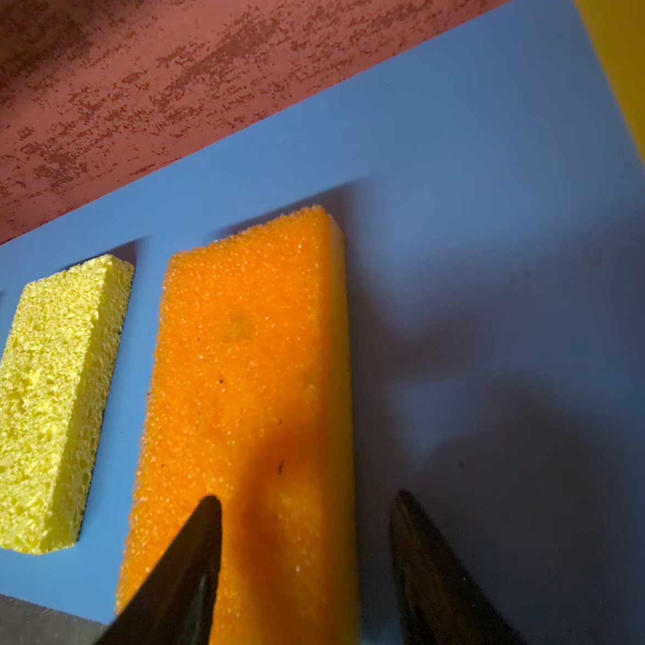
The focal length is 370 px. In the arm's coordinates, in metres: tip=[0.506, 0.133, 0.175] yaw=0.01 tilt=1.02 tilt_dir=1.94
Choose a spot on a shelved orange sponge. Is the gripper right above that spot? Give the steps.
Shelved orange sponge: at (242, 385)
Spot straight below the gripper: (295, 517)
Offset right in the image ≈ -0.017 m
Offset up in the image ≈ 0.033 m
Image right, in the arm's axes = (cos(yaw), sin(yaw)) = (cos(0.01), sin(0.01)) = (1.000, 0.010)
Image up, in the arm's axes = (-sin(yaw), cos(yaw)) = (-0.010, 1.000)
Move = offset right × image right + offset up × image up = -0.017 × (1.000, 0.010) + 0.033 × (-0.010, 1.000) = (-0.017, 0.033) m
Goal = tip + move = (0.506, 0.133) + (-0.017, 0.033) = (0.489, 0.166) m
Length of the move = √((-0.017)² + 0.033²) = 0.037 m
Lined up (within 0.02 m)? 0.037 ≥ 0.02, so no
